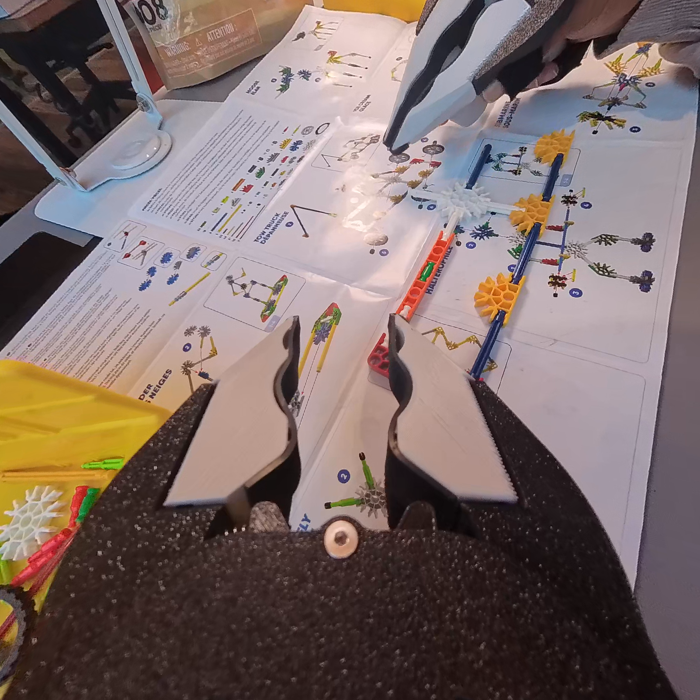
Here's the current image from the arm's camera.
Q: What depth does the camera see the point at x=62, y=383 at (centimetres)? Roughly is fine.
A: 11 centimetres
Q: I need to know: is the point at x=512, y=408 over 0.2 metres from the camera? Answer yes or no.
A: no
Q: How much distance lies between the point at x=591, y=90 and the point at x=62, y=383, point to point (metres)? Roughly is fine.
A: 0.42 metres
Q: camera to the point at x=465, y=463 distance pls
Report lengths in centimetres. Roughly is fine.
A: 7 centimetres
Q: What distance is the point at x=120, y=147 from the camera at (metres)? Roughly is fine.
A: 0.35 metres
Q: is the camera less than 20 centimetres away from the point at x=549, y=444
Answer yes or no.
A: yes
